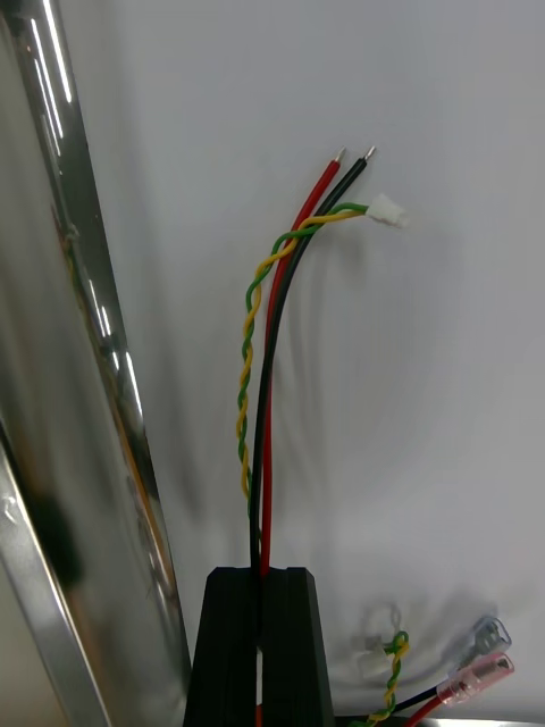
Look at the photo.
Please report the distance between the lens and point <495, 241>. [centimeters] 9 centimeters
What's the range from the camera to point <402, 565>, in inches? 5 inches
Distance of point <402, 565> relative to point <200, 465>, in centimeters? 6 centimeters
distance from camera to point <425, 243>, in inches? 3 inches
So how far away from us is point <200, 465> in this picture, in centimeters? 11 centimeters
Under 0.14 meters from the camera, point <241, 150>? Yes
